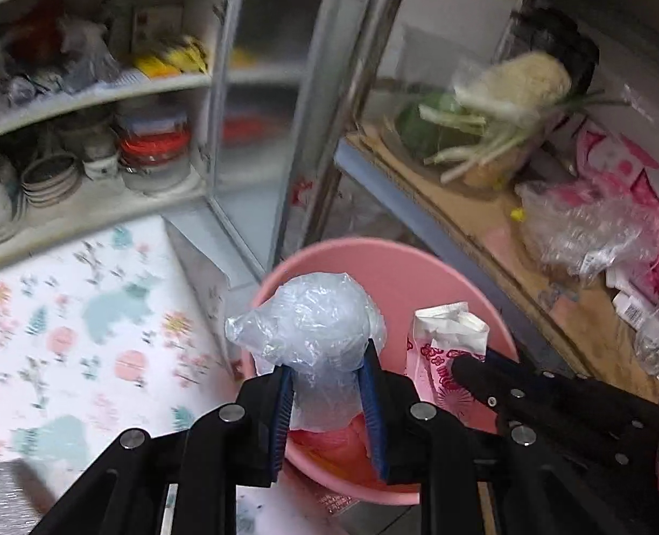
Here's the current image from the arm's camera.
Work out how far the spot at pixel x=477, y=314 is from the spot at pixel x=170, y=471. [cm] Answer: 28.6 centimetres
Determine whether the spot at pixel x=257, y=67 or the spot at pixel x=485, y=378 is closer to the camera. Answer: the spot at pixel x=485, y=378
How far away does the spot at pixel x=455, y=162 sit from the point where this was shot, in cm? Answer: 33.5 centimetres
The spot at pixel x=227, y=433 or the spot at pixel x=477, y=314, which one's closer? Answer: the spot at pixel x=227, y=433
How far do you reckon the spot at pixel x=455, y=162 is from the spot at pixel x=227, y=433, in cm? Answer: 34.9 centimetres
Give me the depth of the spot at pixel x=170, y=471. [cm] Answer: 6.3 centimetres
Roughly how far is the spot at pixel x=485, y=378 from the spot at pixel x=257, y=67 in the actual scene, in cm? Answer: 62.4 centimetres
